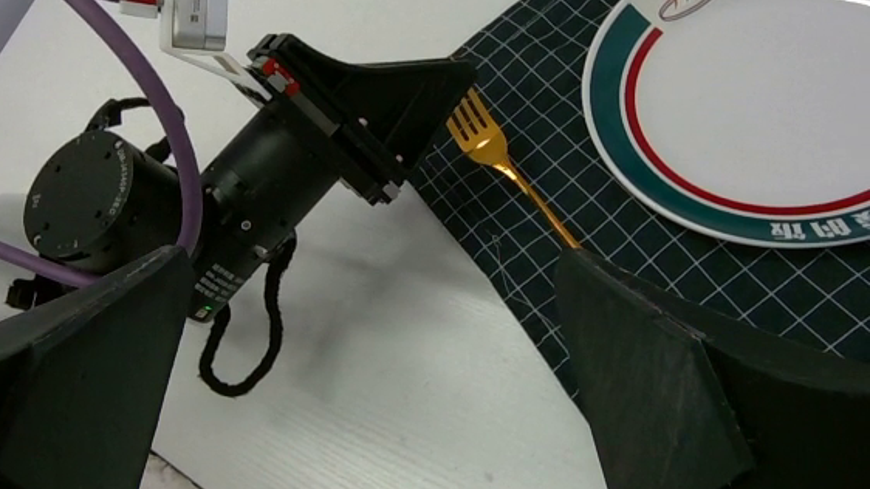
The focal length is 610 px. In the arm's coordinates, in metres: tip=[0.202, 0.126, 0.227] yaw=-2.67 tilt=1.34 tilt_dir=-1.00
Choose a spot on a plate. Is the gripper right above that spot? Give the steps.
Plate: at (726, 81)
Spot straight below the gripper: (545, 377)
Offset right in the image: about 0.126 m
Offset up in the image: about 0.158 m
Image right, in the arm's axes = (cos(yaw), sin(yaw)) = (cos(-2.67), sin(-2.67)) = (-0.891, -0.454)
Image up, in the arm's axes = (-sin(yaw), cos(yaw)) = (0.454, -0.891)
Move = offset right * image right + offset up * image up = 0.126 * (-0.891, -0.454) + 0.158 * (0.454, -0.891) = (-0.041, -0.198) m
New position = tip + move = (0.202, 0.126) + (-0.041, -0.198) = (0.161, -0.072) m
Distance to move = sqrt((-0.041)^2 + (-0.198)^2) = 0.202 m
Lined up (within 0.02 m)? 0.202 >= 0.02, so no
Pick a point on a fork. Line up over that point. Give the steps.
Fork: at (476, 133)
Spot straight below the gripper: (545, 377)
Offset right in the image: about -0.017 m
Offset up in the image: about 0.140 m
Image right, in the arm's axes = (cos(yaw), sin(yaw)) = (cos(-2.67), sin(-2.67)) = (-0.891, -0.454)
Image up, in the arm's axes = (-sin(yaw), cos(yaw)) = (0.454, -0.891)
Move = offset right * image right + offset up * image up = -0.017 * (-0.891, -0.454) + 0.140 * (0.454, -0.891) = (0.079, -0.117) m
New position = tip + move = (0.202, 0.126) + (0.079, -0.117) = (0.281, 0.009) m
Distance to move = sqrt(0.079^2 + (-0.117)^2) = 0.141 m
Lined up before the move (within 0.02 m)? 0.141 >= 0.02, so no
